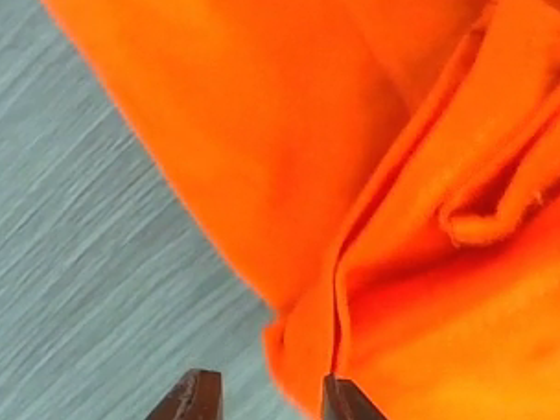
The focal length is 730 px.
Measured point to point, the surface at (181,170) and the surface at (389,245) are 7.1 cm apart.
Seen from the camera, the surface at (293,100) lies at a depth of 20.6 cm.
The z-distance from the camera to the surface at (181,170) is 21.7 cm.
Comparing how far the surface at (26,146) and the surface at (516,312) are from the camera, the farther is the surface at (26,146).
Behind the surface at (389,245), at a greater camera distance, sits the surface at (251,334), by 4.4 cm.
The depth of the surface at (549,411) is 18.9 cm.
